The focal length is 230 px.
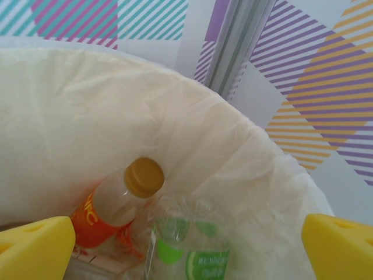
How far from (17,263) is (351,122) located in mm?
275

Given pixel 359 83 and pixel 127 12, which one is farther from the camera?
pixel 127 12

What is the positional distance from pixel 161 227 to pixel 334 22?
0.842 ft

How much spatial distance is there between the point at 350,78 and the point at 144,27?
0.240 metres

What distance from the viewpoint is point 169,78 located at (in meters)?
0.183

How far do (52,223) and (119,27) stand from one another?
263mm

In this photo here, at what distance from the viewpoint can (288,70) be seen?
28.3 cm

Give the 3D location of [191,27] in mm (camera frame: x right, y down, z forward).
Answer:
(12, -157, 317)

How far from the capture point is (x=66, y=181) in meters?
0.256

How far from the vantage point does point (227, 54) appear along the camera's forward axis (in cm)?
34.3

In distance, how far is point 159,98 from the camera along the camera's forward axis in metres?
0.198

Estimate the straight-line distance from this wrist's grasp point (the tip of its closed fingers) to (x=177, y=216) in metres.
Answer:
0.098

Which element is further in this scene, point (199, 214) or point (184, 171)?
point (184, 171)

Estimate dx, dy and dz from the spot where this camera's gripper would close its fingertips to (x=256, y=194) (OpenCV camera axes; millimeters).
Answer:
(49, 2, 64)

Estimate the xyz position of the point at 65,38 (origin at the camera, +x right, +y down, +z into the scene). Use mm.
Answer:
(-140, -120, 268)

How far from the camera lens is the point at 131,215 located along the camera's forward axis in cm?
25.4

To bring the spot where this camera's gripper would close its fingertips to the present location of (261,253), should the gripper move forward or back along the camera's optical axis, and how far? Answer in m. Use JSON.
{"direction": "forward", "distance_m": 0.053}

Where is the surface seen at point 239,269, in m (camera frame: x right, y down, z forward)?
(0.041, 0.094, 0.167)

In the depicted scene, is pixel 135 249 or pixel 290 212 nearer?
pixel 290 212

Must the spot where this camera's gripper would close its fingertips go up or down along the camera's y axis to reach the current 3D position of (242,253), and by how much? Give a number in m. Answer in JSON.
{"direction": "down", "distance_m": 0.047}

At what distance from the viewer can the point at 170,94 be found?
191 millimetres

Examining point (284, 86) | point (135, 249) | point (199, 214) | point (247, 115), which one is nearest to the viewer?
point (199, 214)

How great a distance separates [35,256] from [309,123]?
0.931ft

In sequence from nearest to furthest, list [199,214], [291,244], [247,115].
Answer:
1. [291,244]
2. [199,214]
3. [247,115]

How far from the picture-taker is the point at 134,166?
9.16 inches

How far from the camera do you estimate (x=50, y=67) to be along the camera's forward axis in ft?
0.571

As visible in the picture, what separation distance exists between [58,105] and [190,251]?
161mm
